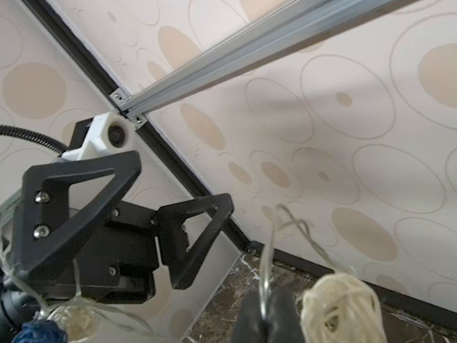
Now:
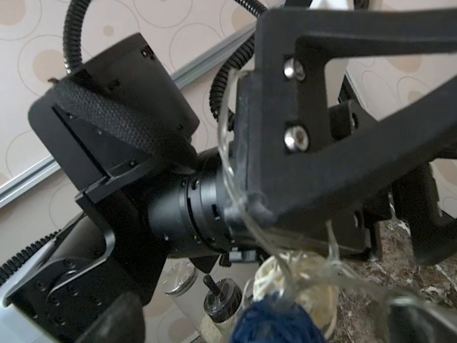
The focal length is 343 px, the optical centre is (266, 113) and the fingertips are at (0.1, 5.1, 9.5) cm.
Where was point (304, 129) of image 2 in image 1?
[46, 226]
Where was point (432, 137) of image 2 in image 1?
[97, 213]
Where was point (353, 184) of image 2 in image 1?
[63, 245]
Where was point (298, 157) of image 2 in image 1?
[40, 240]
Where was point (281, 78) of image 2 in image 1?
[34, 203]
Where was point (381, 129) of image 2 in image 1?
[78, 216]
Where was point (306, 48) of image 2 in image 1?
[52, 184]
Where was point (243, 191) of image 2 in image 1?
[12, 266]
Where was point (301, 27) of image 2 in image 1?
[45, 175]
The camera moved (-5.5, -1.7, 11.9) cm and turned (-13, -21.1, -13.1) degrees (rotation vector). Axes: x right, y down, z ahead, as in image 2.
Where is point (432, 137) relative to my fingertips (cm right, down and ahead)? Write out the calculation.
Same point in image 1: (97, 213)
Lens distortion: small
Without the rotation = (97, 213) rotated by (13, 21.1, 13.1) degrees = (230, 105)
Shift in x = 230 − 432 = -202 px
Pixels from centre = 230 − 266 = -36 px
Depth = (focal length × move right − pixels from centre × move ahead) ÷ shift = (343 × (-5.5) − (-36) × 11.9) ÷ (-202) = (-1886.5 − (-428.4)) ÷ (-202) = -1458.1 ÷ (-202) = 7.2 cm
Right of the camera = (x − centre x) × depth ÷ focal length = (432 − 266) × 7.2 ÷ 343 = 3.5 cm
Down from the camera = (y − centre y) × depth ÷ focal length = (137 − 113) × 7.2 ÷ 343 = 0.5 cm
From the fingertips = (right, down, depth) − fingertips = (3.5, 0.5, 7.2) − (0.1, 5.1, 9.5) = (3.4, -4.6, -2.3) cm
Is that point where the fingertips would close? no
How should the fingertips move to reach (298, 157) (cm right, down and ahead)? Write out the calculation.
Same point in image 1: (40, 240)
Lens distortion: small
Without the rotation = (40, 240) rotated by (13, 21.1, 13.1) degrees = (186, 114)
Shift in x = 186 − 298 = -112 px
Pixels from centre = 186 − 266 = -80 px
Depth = (focal length × move right − pixels from centre × move ahead) ÷ shift = (343 × (-5.5) − (-80) × 11.9) ÷ (-112) = (-1886.5 − (-952)) ÷ (-112) = -934.5 ÷ (-112) = 8.3 cm
Right of the camera = (x − centre x) × depth ÷ focal length = (298 − 266) × 8.3 ÷ 343 = 0.8 cm
Down from the camera = (y − centre y) × depth ÷ focal length = (157 − 113) × 8.3 ÷ 343 = 1.1 cm
From the fingertips = (right, down, depth) − fingertips = (0.8, 1.1, 8.3) − (0.1, 5.1, 9.5) = (0.7, -4.0, -1.2) cm
Is that point where the fingertips would close? no
